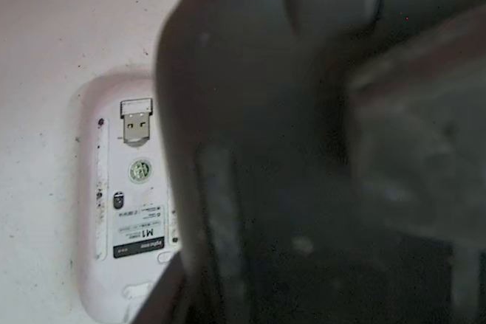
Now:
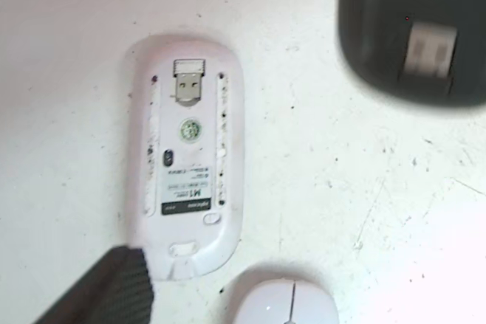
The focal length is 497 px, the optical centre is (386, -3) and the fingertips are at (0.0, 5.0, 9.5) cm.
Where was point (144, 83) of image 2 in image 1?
[91, 127]
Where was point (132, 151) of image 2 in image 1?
[81, 196]
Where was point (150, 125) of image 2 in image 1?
[98, 168]
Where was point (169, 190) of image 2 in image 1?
[121, 233]
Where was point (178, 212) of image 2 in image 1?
[131, 254]
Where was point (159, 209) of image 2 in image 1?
[112, 252]
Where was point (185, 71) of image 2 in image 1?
[132, 111]
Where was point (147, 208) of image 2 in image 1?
[99, 253]
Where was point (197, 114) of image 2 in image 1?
[146, 153]
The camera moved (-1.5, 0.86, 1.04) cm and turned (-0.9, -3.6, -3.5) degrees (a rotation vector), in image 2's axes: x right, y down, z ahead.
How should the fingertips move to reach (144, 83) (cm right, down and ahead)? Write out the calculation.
Match in image 1: (91, 127)
Lens distortion: small
Without the rotation = (91, 127) rotated by (0.9, 3.6, 3.5) degrees = (126, 98)
Shift in x = 126 − 144 = -18 px
Pixels from centre = 126 − 386 = -260 px
Depth = (focal length × move right − pixels from centre × move ahead) / shift = (497 × (-1.5) − (-260) × 1.04) / (-18) = (-745.5 − (-270.4)) / (-18) = -475.1 / (-18) = 26.4 cm
Right of the camera ≈ -12.9 cm
Down from the camera ≈ 4.3 cm
From the fingertips = (right, down, depth) − fingertips = (-12.9, 4.3, 26.4) − (0.0, 5.0, 9.5) = (-12.9, -0.7, 16.9) cm
Between the fingers? no
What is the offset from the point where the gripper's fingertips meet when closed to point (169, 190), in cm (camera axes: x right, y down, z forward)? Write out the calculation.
Match in image 1: (121, 233)
Lens distortion: small
Without the rotation = (121, 233) rotated by (0.9, 3.6, 3.5) degrees = (149, 201)
Shift in x = 149 − 169 = -20 px
Pixels from centre = 149 − 386 = -237 px
Depth = (focal length × move right − pixels from centre × move ahead) / shift = (497 × (-1.5) − (-237) × 1.04) / (-20) = (-745.5 − (-246.48)) / (-20) = -499.02 / (-20) = 25.0 cm
Right of the camera ≈ -11.0 cm
Down from the camera ≈ 9.1 cm
From the fingertips = (right, down, depth) − fingertips = (-11.0, 9.1, 25.0) − (0.0, 5.0, 9.5) = (-11.0, 4.1, 15.5) cm
Between the fingers? no
